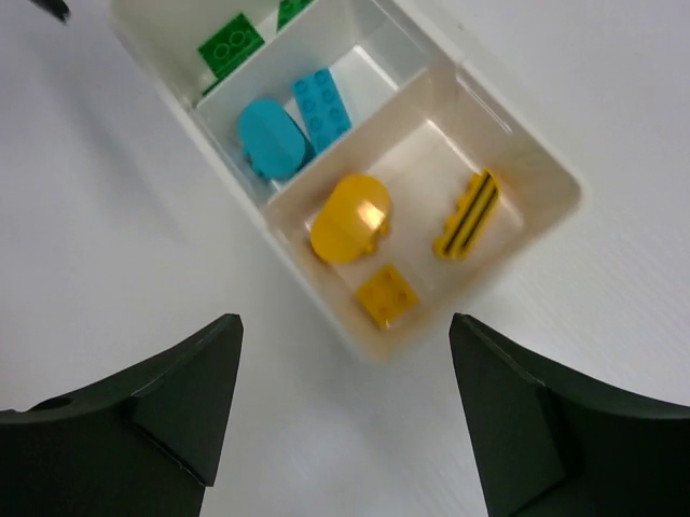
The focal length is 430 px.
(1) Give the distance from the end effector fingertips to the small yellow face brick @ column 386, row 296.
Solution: 5.5 in
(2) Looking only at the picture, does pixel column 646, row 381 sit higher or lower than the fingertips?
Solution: lower
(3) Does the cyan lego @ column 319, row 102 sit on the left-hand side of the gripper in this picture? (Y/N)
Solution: Y
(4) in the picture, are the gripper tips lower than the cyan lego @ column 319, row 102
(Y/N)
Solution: Y
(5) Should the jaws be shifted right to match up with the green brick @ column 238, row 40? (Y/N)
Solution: N
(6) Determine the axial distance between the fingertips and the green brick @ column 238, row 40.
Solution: 10.6 in
